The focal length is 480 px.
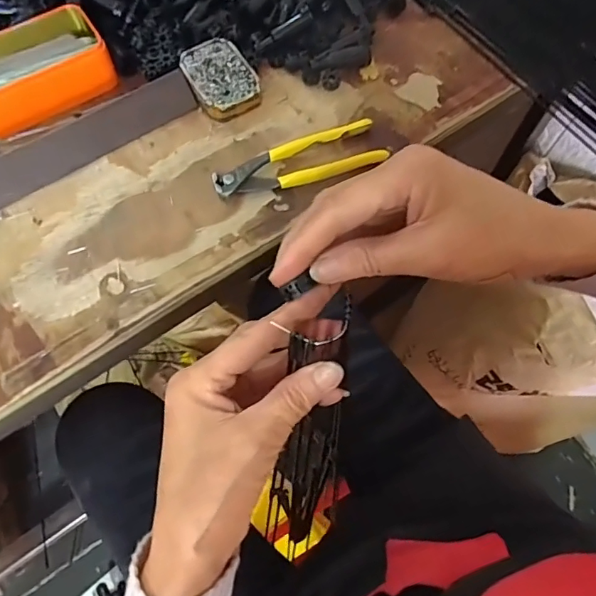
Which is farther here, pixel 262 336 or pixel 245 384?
pixel 245 384

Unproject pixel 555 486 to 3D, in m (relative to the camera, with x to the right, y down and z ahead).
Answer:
(0.553, 0.405, 1.032)

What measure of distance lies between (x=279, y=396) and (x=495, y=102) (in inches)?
16.12

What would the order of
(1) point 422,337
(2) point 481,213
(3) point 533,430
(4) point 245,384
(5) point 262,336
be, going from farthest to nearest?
1. (3) point 533,430
2. (1) point 422,337
3. (4) point 245,384
4. (5) point 262,336
5. (2) point 481,213

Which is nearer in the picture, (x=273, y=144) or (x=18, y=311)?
(x=18, y=311)

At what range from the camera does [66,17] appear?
0.488 m

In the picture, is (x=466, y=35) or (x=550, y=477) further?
(x=550, y=477)

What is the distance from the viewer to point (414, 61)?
51.1 cm

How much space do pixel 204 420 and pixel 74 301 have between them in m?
0.235

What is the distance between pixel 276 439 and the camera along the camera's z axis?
23.4 centimetres

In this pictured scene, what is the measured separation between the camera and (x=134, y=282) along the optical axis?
16.51 inches

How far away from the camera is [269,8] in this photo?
51.5 centimetres

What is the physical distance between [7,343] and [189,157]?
0.233m

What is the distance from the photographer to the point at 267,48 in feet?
1.667

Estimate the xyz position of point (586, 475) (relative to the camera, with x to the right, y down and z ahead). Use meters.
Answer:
(0.622, 0.383, 1.038)

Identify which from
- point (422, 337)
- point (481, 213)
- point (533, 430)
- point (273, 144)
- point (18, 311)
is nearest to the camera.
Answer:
point (481, 213)

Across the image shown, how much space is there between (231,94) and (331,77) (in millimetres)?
104

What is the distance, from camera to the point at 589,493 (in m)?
1.024

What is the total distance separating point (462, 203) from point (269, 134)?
0.303 meters

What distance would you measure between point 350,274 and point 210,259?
0.694 ft

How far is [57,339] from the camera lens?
39.7 centimetres

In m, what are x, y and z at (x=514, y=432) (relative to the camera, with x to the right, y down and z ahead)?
(0.462, 0.286, 1.027)

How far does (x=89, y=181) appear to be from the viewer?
1.505ft
